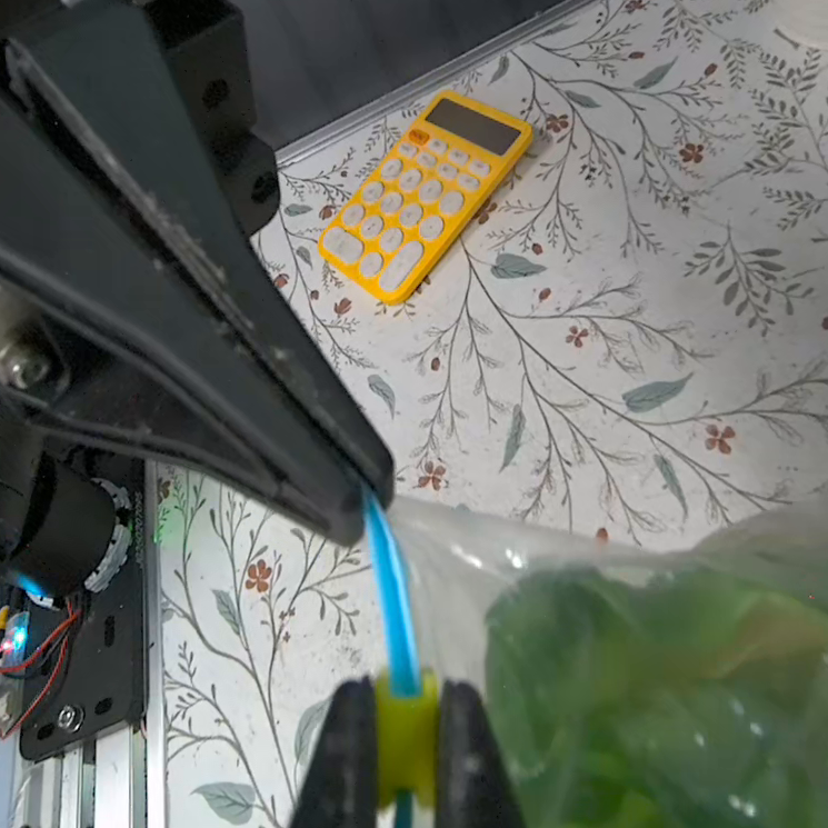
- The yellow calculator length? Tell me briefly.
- 5 inches end to end.
